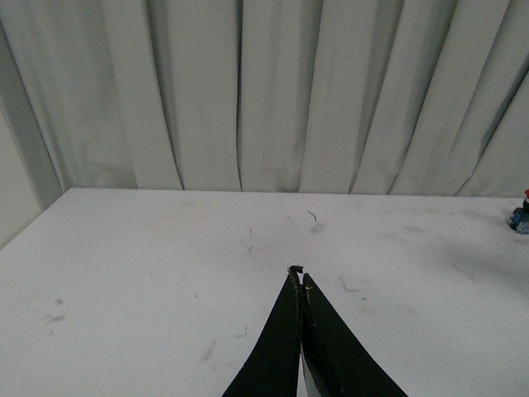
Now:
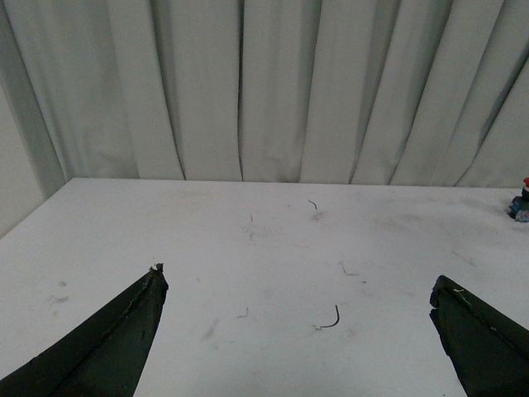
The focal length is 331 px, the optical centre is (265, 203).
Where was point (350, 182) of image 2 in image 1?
[349, 192]
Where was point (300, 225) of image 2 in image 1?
[299, 237]
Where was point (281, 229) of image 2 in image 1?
[280, 242]
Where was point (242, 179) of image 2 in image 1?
[241, 189]
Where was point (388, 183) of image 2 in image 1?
[389, 192]
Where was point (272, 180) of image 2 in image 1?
[271, 190]
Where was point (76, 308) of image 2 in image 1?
[72, 327]
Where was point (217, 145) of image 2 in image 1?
[216, 155]
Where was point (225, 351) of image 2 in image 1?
[223, 374]
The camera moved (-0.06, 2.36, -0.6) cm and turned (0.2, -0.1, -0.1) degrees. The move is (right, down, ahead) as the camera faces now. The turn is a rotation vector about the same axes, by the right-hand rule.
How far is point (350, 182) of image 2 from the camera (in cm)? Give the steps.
Same point in image 1: (349, 192)
Lens distortion: small
Without the rotation = (349, 192) rotated by (-0.2, 0.1, 0.1) degrees = (350, 193)
Disparity in y = 193 - 182 = 11 px
Pixels from centre = 193 - 203 = -10 px
Depth = (focal length * move down - pixels from centre * move ahead) / disparity = (331 * 2.36 - (-10) * (-0.6)) / 11 = (781.16 - 6) / 11 = 775.16 / 11 = 70.5 cm
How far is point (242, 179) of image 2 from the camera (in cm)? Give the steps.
Same point in image 1: (241, 189)
Lens distortion: small
Without the rotation = (241, 189) rotated by (-0.2, 0.1, 0.1) degrees = (242, 190)
Disparity in y = 190 - 179 = 11 px
Pixels from centre = 190 - 203 = -13 px
Depth = (focal length * move down - pixels from centre * move ahead) / disparity = (331 * 2.36 - (-13) * (-0.6)) / 11 = (781.16 - 7.8) / 11 = 773.36 / 11 = 70.3 cm
